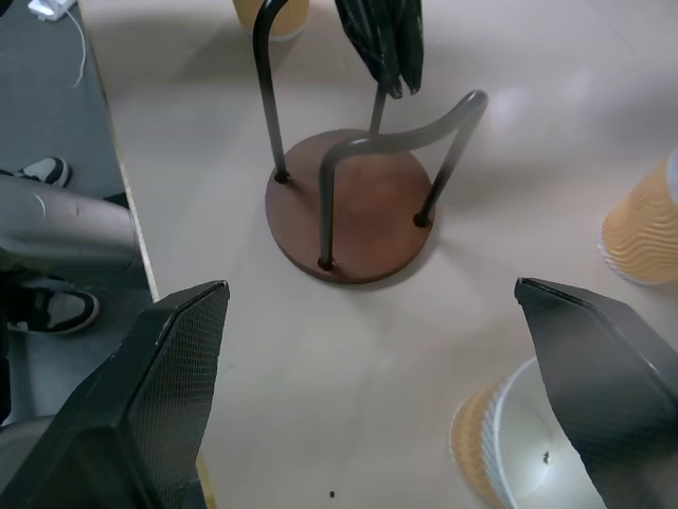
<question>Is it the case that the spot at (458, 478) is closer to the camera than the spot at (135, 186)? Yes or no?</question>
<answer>Yes.</answer>
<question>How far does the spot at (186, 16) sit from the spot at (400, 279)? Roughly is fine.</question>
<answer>0.26 meters.</answer>
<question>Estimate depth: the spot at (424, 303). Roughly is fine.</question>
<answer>0.25 meters.</answer>
